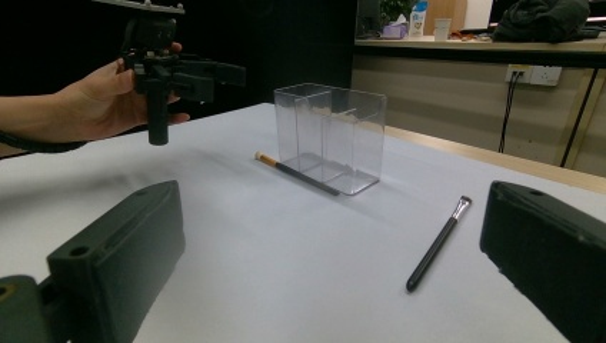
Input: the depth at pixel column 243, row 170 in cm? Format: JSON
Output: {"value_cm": 41.0}
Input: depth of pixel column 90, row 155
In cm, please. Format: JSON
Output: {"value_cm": 48.1}
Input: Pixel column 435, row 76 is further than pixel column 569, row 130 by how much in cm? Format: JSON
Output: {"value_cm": 27.1}
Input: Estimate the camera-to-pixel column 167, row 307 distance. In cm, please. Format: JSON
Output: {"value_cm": 21.4}
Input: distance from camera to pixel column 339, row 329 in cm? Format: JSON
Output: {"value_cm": 19.3}
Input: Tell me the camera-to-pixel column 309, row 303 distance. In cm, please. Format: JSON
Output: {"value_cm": 21.2}
